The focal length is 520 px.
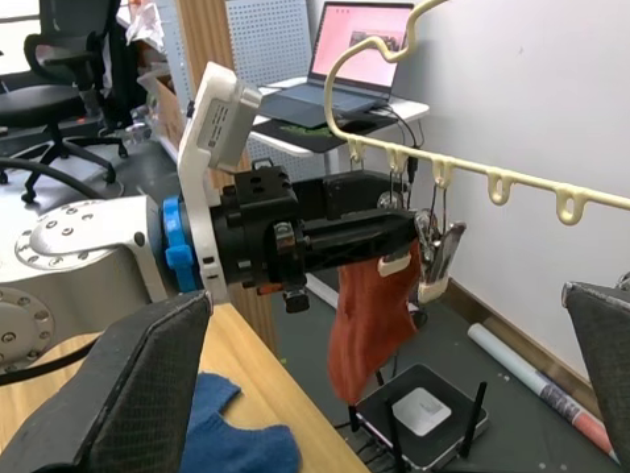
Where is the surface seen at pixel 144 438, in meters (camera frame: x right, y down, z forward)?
(-0.024, 0.028, 0.072)

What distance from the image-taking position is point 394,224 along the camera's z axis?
0.835 ft

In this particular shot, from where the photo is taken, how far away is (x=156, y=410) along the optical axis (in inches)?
2.99

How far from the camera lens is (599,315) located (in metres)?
0.09

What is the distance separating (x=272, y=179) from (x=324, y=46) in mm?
1238

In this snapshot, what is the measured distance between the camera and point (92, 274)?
22.5 cm

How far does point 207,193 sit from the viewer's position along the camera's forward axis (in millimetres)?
247

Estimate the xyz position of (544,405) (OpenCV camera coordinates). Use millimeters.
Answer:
(536, 393, 1160)

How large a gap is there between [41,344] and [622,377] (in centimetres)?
23.0

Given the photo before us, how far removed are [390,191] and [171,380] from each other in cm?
21.6

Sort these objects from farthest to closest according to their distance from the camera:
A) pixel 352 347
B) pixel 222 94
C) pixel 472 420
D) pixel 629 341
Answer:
pixel 472 420, pixel 352 347, pixel 222 94, pixel 629 341

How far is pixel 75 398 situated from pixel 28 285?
17.4 centimetres

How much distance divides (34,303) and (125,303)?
0.120 feet

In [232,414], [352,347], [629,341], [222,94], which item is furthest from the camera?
[232,414]

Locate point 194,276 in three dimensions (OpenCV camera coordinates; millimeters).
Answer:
(-58, 19, 253)

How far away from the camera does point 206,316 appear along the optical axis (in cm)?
10.5

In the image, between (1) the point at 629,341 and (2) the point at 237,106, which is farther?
(2) the point at 237,106

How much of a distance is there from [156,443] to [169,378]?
0.01m

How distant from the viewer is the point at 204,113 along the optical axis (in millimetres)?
225

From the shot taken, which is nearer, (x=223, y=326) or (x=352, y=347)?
(x=352, y=347)

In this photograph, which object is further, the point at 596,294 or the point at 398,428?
the point at 398,428

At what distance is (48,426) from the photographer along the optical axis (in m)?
0.06

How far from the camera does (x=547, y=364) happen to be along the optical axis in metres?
1.20
